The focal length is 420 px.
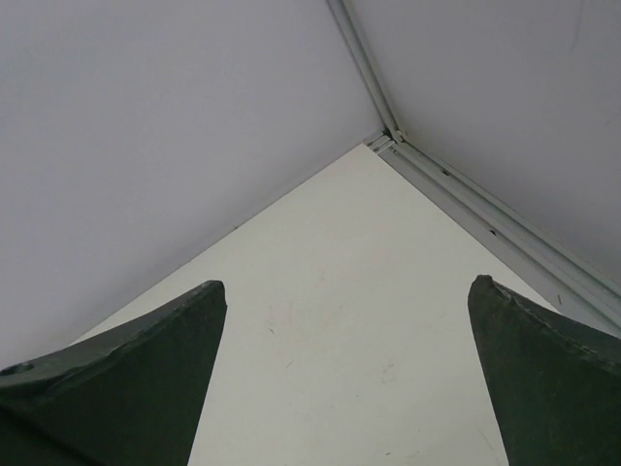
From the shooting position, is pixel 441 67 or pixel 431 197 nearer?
pixel 441 67

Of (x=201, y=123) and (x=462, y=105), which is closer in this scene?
(x=462, y=105)

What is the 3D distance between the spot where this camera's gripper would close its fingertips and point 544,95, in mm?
320

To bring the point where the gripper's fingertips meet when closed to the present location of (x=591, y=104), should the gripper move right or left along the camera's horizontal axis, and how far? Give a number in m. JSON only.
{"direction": "right", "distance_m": 0.213}

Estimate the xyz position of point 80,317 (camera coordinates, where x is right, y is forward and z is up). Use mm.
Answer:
(-440, 831, -162)

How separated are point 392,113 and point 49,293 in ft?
2.292

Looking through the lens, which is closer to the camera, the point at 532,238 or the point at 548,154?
the point at 548,154

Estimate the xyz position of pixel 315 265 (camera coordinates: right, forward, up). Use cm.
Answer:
(0.7, 62.6, -4.8)

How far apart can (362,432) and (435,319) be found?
14.5 centimetres

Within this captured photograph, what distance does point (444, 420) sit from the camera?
39.1 cm

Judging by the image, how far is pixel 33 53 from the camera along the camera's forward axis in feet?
1.893

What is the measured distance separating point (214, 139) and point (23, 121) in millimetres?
261

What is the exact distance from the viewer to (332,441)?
43.1cm

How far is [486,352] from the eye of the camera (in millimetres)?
124

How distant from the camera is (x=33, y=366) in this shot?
0.080 meters

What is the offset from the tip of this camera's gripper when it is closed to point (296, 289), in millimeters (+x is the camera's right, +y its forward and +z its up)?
(-31, 461, -64)

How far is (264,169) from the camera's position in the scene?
30.72 inches

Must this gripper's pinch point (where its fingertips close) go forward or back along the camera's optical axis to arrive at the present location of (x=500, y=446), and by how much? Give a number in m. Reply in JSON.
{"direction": "forward", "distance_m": 0.203}

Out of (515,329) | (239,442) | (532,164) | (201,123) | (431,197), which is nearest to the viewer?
(515,329)

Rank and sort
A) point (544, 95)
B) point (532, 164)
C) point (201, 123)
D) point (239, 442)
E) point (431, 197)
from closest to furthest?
point (544, 95) → point (532, 164) → point (239, 442) → point (431, 197) → point (201, 123)

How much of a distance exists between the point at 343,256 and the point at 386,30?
0.325 m

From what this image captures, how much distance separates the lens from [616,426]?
62 millimetres

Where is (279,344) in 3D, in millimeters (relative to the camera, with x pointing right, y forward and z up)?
(-41, 554, -146)

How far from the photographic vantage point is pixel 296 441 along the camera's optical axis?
451mm

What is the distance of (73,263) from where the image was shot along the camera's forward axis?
0.769 m

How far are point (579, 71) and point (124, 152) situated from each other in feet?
2.080

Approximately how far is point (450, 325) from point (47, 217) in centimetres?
64.9
